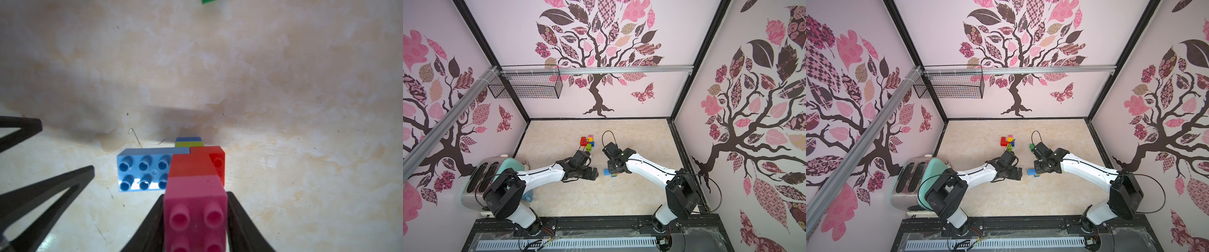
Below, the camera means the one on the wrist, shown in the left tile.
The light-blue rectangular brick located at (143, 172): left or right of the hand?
Left
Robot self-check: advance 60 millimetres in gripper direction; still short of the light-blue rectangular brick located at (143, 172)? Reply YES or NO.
NO
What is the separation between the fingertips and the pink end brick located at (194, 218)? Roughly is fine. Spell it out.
Twenty millimetres
